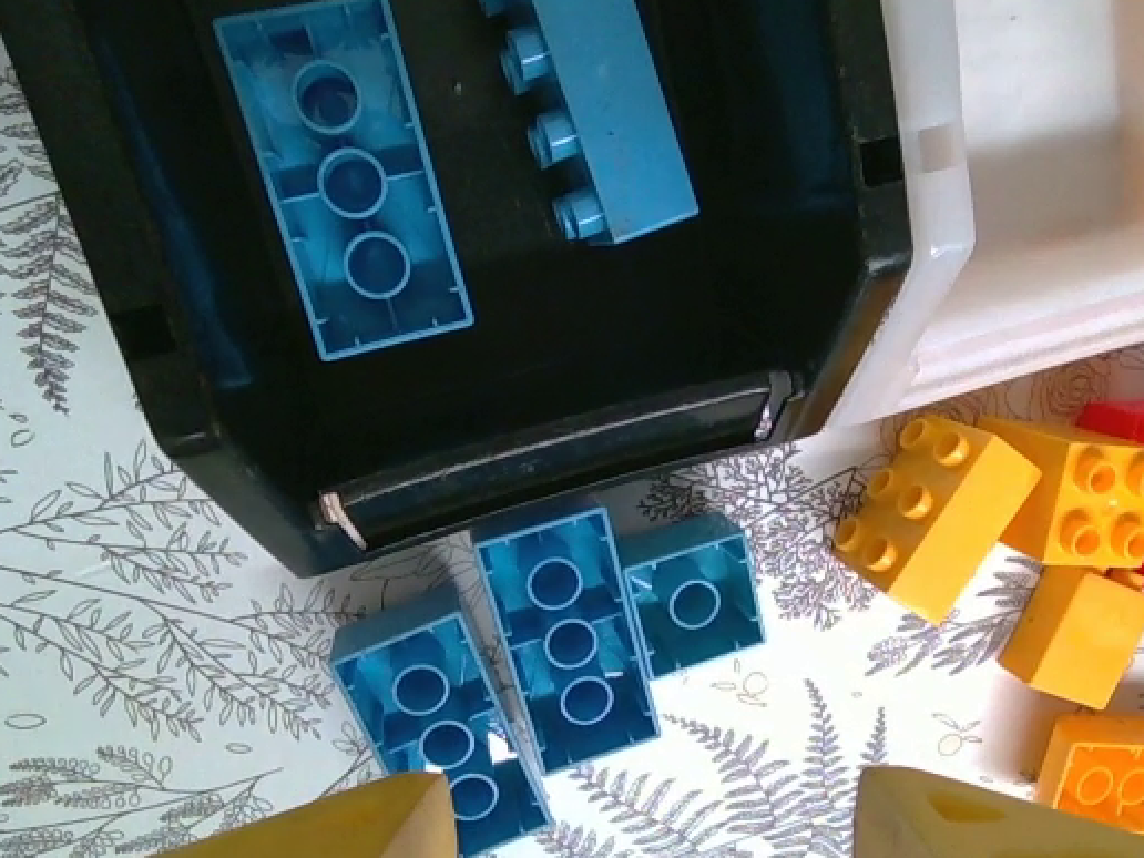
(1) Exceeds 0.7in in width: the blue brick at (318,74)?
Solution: Yep.
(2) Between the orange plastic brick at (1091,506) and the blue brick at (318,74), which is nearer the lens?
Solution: The closer one is the blue brick.
